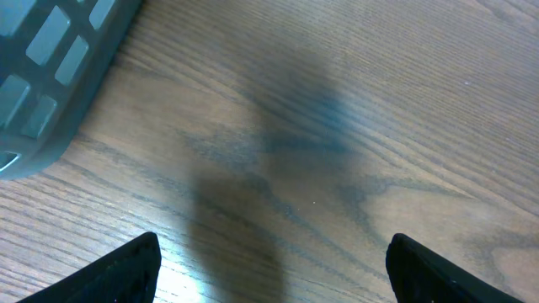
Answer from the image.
What's the approach distance from the fingertips to the grey plastic basket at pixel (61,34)?
Around 7.2 cm.
Looking through the gripper camera, what's the vertical distance between the gripper's aim line and the grey plastic basket?
Up: 6.6 cm.
